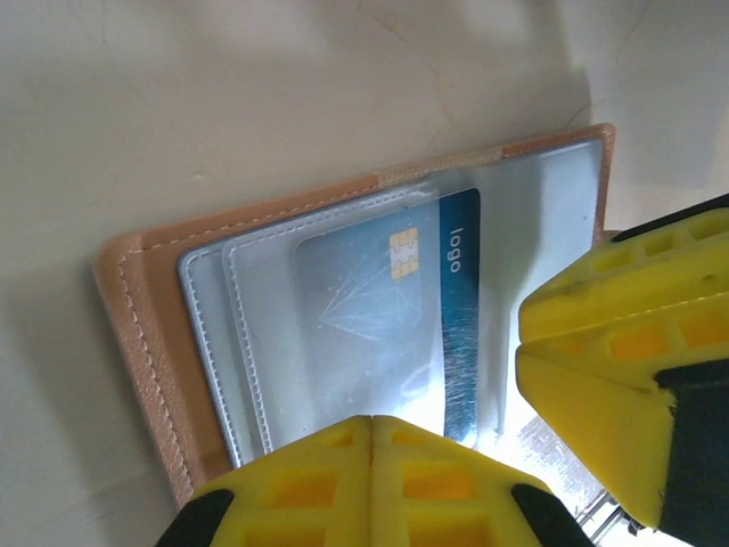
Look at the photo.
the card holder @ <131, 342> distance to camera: 79 mm
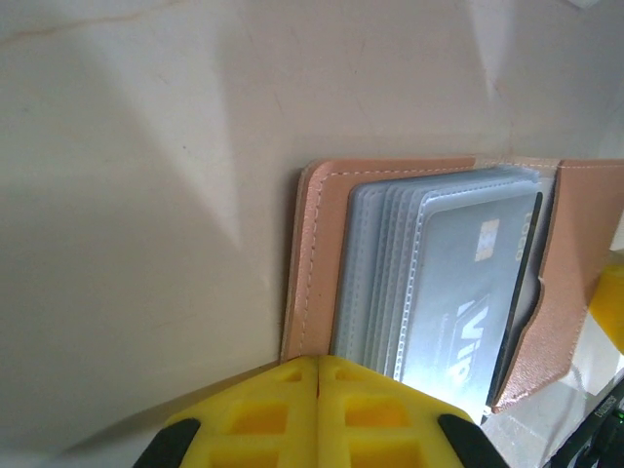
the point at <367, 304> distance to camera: 86 mm
